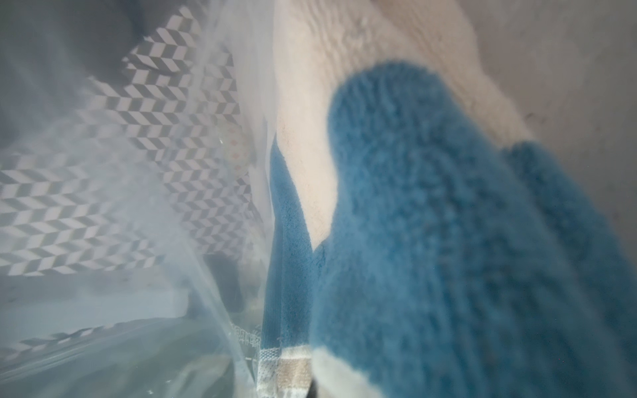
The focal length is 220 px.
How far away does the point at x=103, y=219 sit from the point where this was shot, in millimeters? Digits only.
449

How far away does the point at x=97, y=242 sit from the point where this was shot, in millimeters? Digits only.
446

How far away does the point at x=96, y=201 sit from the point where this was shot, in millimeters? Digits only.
437

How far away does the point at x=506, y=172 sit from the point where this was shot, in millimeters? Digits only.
67

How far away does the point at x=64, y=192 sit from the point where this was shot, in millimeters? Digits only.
401

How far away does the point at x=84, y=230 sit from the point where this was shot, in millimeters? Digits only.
432

